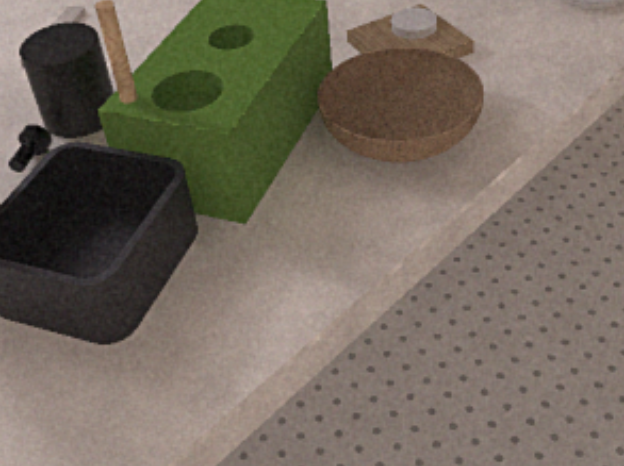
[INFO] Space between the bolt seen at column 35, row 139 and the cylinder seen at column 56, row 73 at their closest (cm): 1.2 centimetres
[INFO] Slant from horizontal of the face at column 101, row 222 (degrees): 0 degrees
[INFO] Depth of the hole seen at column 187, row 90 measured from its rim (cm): 1.9 centimetres
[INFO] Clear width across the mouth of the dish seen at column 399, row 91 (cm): 11.0 centimetres
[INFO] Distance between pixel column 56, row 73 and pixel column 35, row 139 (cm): 5.2 centimetres
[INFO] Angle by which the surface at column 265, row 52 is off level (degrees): 1 degree
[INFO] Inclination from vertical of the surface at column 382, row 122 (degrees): 90 degrees
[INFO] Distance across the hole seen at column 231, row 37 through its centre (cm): 3.2 centimetres
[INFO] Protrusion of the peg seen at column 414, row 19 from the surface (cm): 0.7 centimetres
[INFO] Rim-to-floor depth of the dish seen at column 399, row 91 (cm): 2.5 centimetres
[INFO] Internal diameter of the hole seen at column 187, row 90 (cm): 4.6 centimetres
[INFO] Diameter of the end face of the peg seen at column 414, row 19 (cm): 3.6 centimetres
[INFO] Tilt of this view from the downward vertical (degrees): 46 degrees
